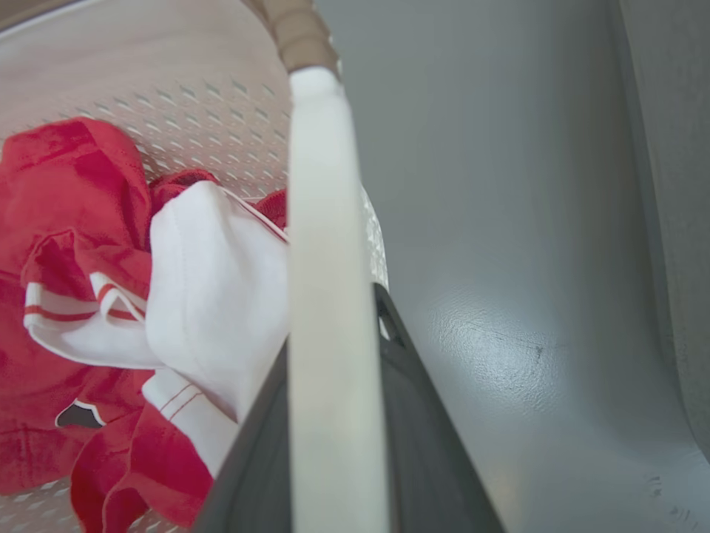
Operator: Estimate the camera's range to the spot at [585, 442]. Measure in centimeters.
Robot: The camera is 28.8 centimeters from the spot at [585, 442].
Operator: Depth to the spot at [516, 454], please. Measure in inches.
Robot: 11.4 inches, roughly.
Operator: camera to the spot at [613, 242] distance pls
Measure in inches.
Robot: Depth: 11.5 inches.
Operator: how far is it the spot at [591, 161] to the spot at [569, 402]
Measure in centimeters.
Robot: Estimated: 18.7 centimeters.
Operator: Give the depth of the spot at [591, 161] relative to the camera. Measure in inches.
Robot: 11.2 inches, roughly.
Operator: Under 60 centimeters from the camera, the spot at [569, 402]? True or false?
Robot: True
